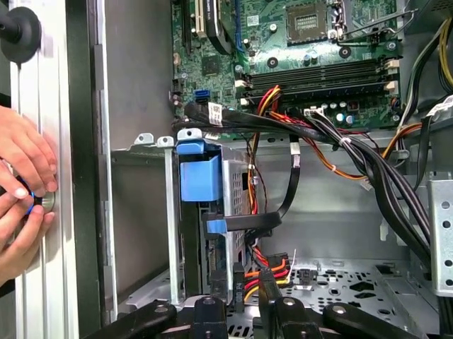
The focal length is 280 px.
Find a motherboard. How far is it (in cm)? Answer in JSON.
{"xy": [238, 49], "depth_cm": 30.7}
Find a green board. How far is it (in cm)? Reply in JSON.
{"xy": [197, 73], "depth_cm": 33.2}
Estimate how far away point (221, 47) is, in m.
0.279
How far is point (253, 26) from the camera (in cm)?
31.4
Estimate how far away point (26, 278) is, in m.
0.427
